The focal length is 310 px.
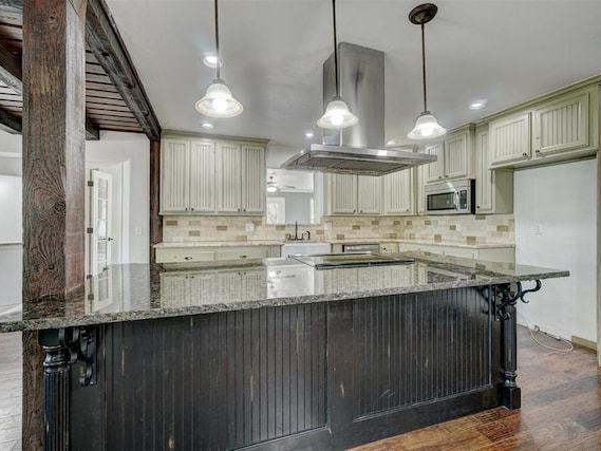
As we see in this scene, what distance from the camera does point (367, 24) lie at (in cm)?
196

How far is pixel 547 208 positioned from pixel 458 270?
90.0 inches

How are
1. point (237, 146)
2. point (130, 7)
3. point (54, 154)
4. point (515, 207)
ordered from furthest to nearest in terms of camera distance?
1. point (237, 146)
2. point (515, 207)
3. point (130, 7)
4. point (54, 154)

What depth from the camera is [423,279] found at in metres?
1.54

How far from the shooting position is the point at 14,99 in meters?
3.12

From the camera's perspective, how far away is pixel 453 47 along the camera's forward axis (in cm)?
220

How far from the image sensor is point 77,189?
1323mm

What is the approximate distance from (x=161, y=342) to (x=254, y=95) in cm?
239

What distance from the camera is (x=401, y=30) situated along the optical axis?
2.01 metres

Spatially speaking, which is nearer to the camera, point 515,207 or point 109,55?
point 109,55

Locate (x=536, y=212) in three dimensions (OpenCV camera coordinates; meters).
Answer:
(2.57, -0.14, 3.40)

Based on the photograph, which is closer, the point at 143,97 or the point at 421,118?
the point at 421,118

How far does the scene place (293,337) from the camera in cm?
157

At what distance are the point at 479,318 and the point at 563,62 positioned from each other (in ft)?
6.84

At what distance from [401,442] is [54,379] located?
65.7 inches

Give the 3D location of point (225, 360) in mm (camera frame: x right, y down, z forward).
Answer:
(-349, 630, 1461)

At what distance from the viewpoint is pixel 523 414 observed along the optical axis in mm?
1919

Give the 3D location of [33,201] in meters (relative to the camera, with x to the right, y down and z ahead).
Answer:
(-1.01, -0.09, 1.19)

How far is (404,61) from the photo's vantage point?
239 cm

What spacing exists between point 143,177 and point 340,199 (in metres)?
2.77

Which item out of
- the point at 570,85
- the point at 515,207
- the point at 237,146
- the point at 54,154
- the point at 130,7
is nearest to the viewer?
the point at 54,154

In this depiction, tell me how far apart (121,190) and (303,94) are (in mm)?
2831

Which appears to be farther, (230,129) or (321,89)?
(230,129)
